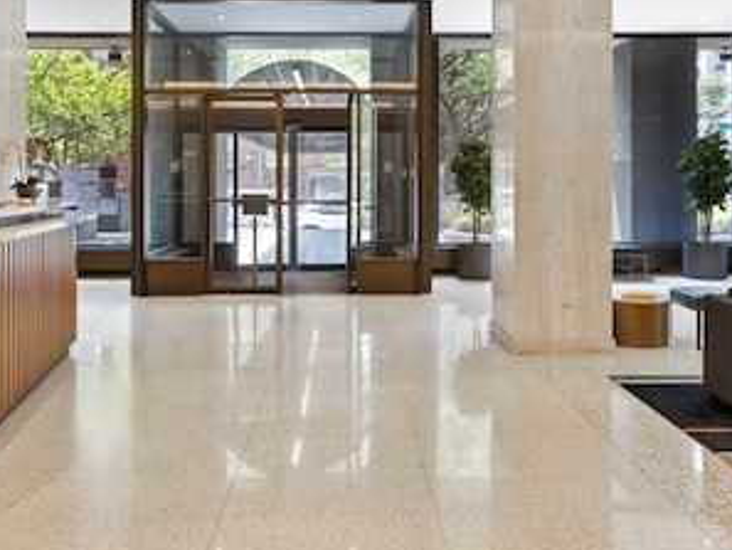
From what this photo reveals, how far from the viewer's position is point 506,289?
7411 mm

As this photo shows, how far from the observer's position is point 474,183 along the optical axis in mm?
11894

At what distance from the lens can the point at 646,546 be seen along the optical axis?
3.42 metres

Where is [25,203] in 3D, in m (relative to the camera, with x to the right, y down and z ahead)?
(-2.65, -0.57, 6.34)

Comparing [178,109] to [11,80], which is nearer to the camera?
[11,80]

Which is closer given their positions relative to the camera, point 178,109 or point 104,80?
point 178,109

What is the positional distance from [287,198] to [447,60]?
4.03 meters

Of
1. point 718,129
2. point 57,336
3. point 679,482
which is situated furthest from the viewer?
point 718,129

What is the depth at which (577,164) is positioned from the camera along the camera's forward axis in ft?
22.9

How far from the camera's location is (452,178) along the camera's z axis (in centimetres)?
1296

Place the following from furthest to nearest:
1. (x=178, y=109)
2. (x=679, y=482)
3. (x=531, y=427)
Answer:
(x=178, y=109) → (x=531, y=427) → (x=679, y=482)

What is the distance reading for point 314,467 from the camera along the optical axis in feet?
14.3

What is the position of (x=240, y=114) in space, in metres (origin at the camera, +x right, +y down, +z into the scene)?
(-1.65, -2.11, 10.54)

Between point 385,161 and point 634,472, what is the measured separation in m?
7.04

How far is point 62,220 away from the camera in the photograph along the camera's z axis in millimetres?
6581

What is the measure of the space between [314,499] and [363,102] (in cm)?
754

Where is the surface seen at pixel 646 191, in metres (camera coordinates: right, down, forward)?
(4.53, -1.38, 13.11)

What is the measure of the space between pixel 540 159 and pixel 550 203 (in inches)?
15.4

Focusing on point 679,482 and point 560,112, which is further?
point 560,112

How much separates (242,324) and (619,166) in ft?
24.3

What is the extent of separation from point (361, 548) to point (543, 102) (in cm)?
463

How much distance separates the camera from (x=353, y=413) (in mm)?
5331

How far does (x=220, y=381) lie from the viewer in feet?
20.2
